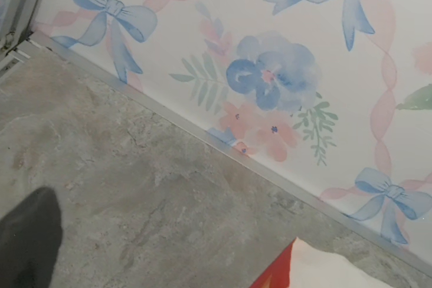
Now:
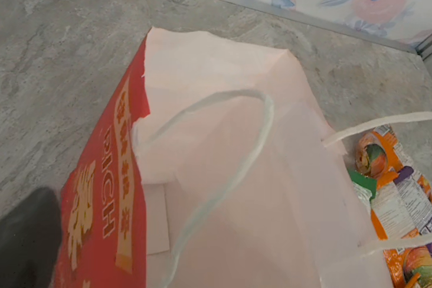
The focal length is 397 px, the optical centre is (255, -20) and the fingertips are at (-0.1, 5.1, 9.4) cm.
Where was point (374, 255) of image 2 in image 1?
out of view
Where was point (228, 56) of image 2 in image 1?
out of view
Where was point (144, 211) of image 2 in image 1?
out of view
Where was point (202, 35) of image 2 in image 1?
[338, 258]
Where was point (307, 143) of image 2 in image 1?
out of view
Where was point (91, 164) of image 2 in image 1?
out of view
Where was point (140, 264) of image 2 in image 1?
out of view
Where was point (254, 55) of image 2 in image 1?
out of view
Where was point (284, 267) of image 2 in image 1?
out of view
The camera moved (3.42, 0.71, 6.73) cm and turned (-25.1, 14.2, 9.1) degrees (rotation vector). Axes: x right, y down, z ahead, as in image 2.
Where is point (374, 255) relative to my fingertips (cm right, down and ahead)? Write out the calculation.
In image 1: out of view, so can't triangulate
Depth ≈ 24.7 cm
Right of the camera ≈ 7.5 cm
Down from the camera ≈ 16.0 cm
Offset = (right, down, depth) − fingertips = (7.5, 16.0, 24.7) − (-0.1, 5.1, 9.4) = (7.6, 10.9, 15.3) cm
Between the fingers? no
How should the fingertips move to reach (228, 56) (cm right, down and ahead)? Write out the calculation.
In image 1: out of view, so can't triangulate
Depth ≈ 28.4 cm
Right of the camera ≈ -1.9 cm
Down from the camera ≈ 5.1 cm
Offset = (right, down, depth) − fingertips = (-1.9, 5.1, 28.4) − (-0.1, 5.1, 9.4) = (-1.8, 0.0, 19.0) cm
Between the fingers? no
